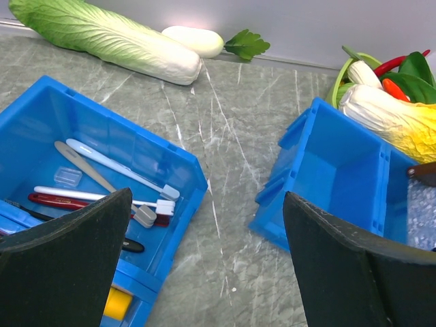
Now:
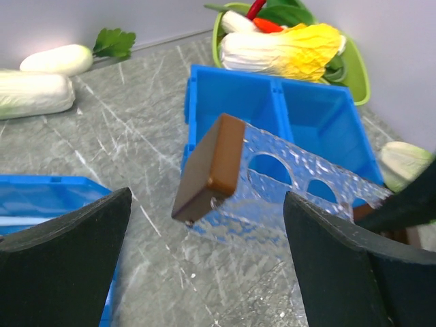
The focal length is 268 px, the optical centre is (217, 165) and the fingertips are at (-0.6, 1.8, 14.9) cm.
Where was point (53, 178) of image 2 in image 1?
[170, 145]
